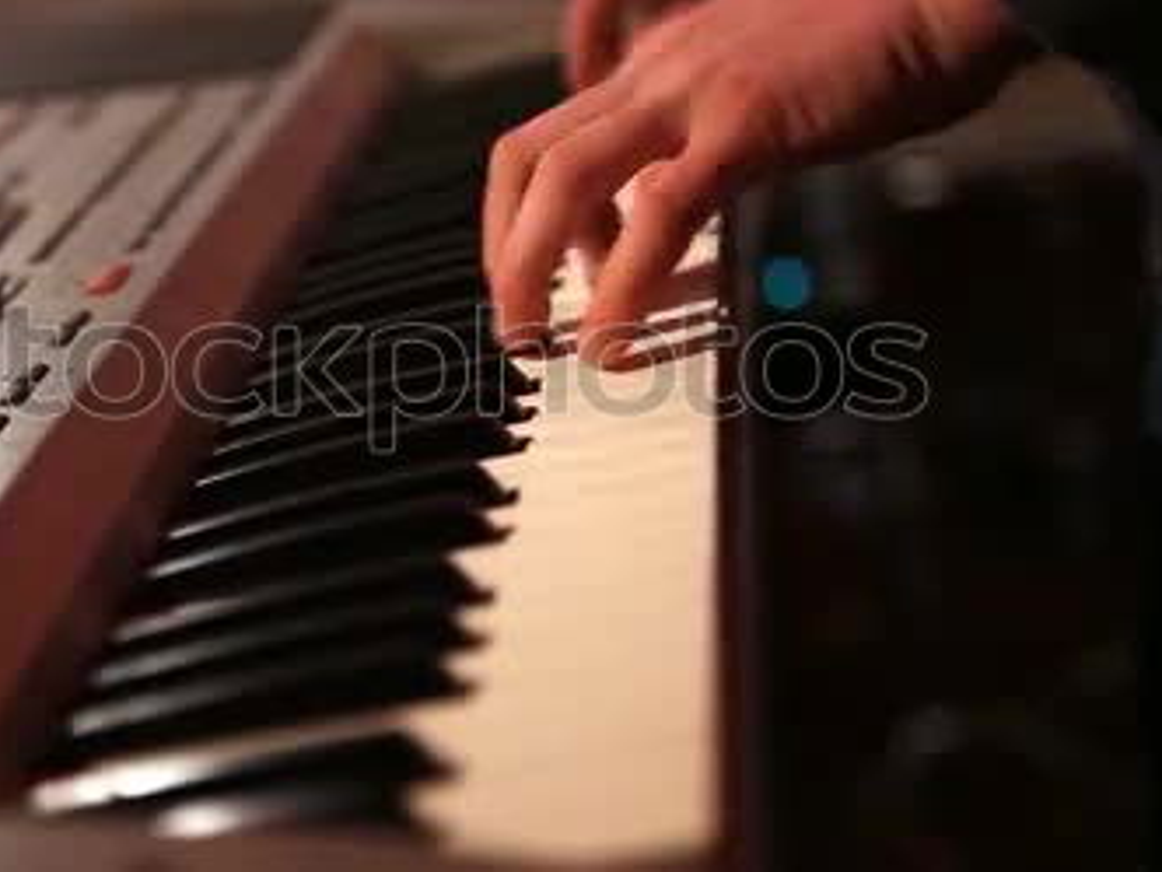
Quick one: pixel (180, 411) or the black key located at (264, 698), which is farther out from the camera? pixel (180, 411)
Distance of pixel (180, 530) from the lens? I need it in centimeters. 65 centimeters
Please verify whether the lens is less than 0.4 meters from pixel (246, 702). no
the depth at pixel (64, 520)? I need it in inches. 24 inches
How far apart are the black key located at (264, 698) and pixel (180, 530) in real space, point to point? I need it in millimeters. 85 millimeters
